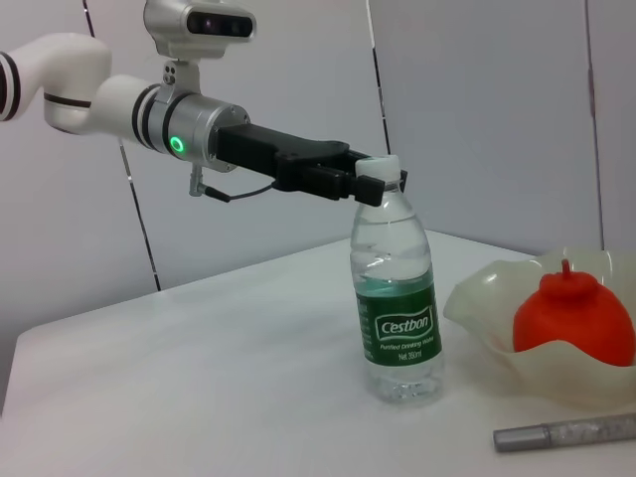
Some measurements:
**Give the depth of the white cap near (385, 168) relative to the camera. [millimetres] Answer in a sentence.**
The camera sees the white cap near (385, 168) at a depth of 414 millimetres.

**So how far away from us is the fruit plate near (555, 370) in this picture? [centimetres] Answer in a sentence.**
Seen from the camera, the fruit plate near (555, 370) lies at a depth of 39.5 centimetres.

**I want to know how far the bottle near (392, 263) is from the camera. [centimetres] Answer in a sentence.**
The estimated depth of the bottle near (392, 263) from the camera is 42.5 centimetres.

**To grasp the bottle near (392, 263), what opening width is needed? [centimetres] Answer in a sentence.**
To grasp the bottle near (392, 263), the gripper must open about 5.7 centimetres.

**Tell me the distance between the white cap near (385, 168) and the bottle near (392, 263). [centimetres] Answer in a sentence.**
The actual distance between the white cap near (385, 168) and the bottle near (392, 263) is close to 6.7 centimetres.

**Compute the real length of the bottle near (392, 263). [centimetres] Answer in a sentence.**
In real life, the bottle near (392, 263) is about 18.1 centimetres long.

